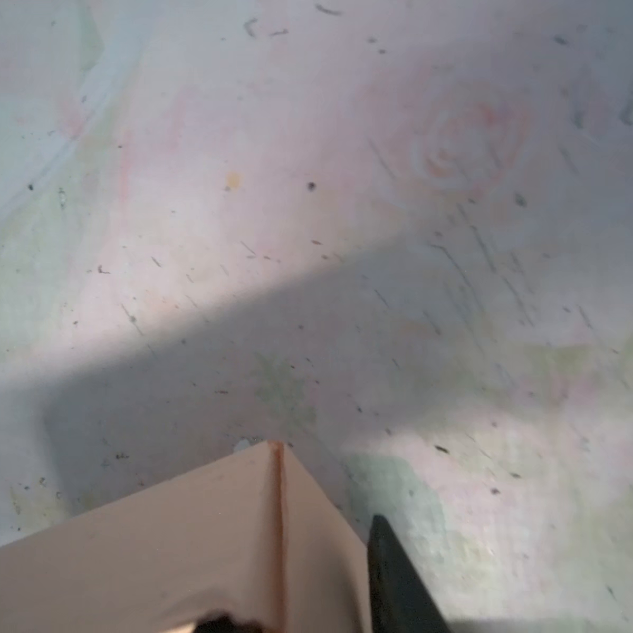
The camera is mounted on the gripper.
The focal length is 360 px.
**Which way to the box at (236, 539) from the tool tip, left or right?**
I'd say left.

